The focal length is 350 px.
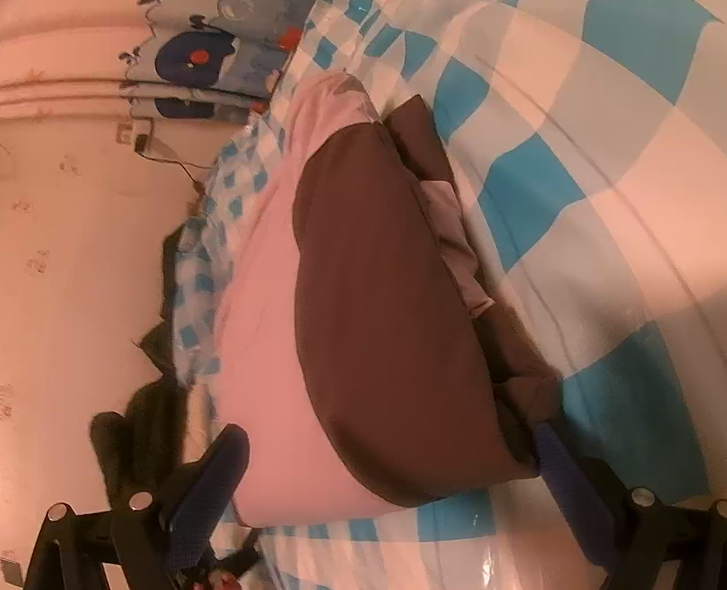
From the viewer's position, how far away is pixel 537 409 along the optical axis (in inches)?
4.23

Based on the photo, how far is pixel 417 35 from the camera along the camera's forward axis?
266 millimetres

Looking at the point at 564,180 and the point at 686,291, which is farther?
the point at 564,180

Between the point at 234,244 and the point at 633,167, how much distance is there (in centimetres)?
80.7

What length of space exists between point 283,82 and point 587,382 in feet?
2.420

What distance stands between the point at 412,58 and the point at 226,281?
0.686 meters

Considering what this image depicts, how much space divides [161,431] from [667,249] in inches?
30.43

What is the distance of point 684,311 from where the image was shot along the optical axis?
73 mm

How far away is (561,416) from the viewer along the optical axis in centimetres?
10.7

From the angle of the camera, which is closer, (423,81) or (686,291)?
(686,291)

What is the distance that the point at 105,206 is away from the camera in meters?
1.091

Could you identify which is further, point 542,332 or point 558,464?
point 542,332

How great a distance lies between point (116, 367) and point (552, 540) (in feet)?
3.768

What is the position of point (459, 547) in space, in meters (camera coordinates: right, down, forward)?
(0.047, 0.126, 0.136)

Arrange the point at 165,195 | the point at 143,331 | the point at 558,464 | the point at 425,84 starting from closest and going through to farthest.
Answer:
the point at 558,464
the point at 425,84
the point at 143,331
the point at 165,195

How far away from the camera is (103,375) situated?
32.56 inches

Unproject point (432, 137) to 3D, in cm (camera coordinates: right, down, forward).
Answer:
(4.3, -10.5, 20.9)

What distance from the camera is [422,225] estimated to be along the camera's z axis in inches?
5.81

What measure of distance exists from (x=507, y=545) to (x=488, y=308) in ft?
0.353

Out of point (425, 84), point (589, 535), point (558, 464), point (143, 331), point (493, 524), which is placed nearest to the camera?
point (589, 535)

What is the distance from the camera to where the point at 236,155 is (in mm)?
824

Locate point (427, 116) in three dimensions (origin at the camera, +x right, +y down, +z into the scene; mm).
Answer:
(43, -129, 222)

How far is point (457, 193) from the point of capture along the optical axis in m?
0.193
